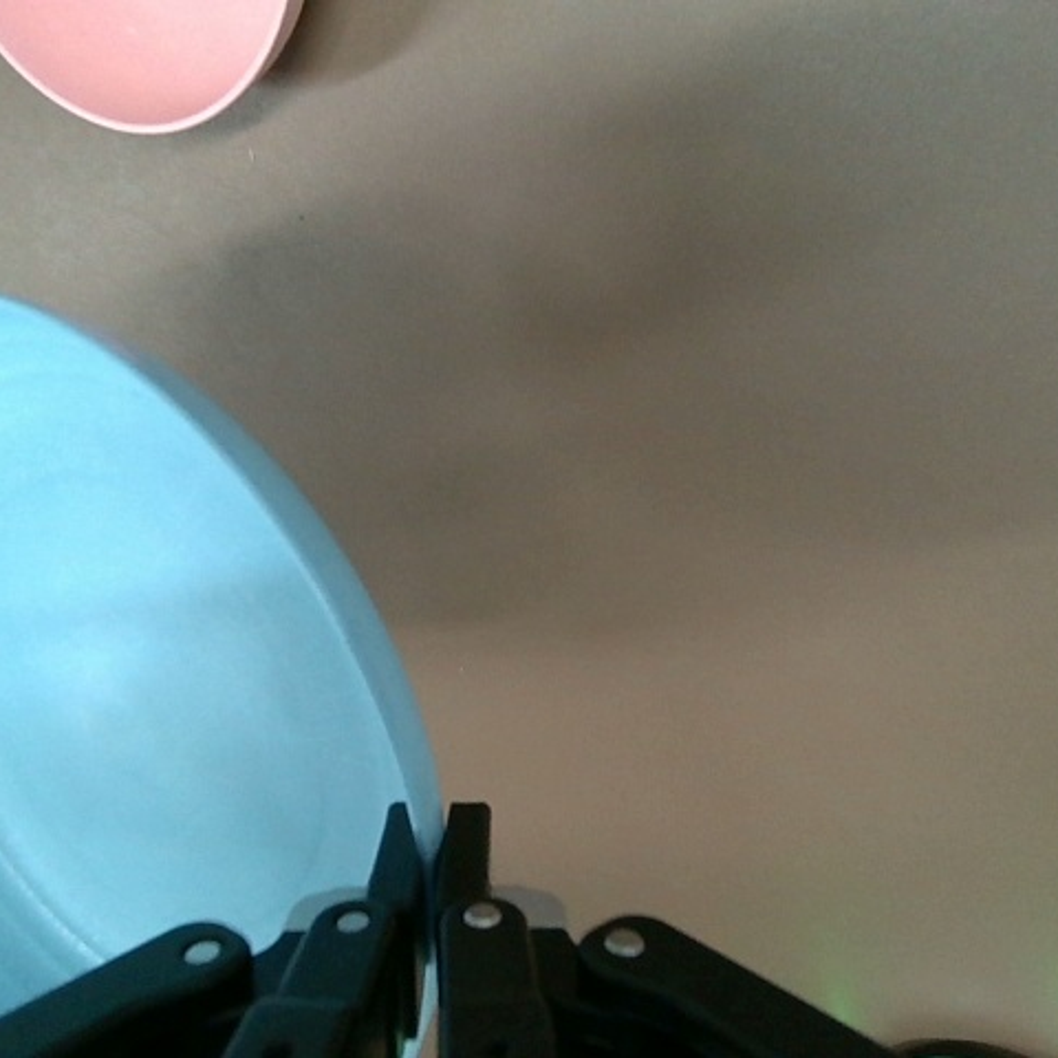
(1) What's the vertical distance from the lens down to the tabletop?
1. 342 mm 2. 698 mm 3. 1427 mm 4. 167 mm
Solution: 1. 342 mm
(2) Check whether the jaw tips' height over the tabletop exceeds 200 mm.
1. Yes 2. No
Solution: 1. Yes
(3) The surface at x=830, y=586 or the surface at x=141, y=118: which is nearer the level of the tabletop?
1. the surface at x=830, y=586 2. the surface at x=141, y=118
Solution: 1. the surface at x=830, y=586
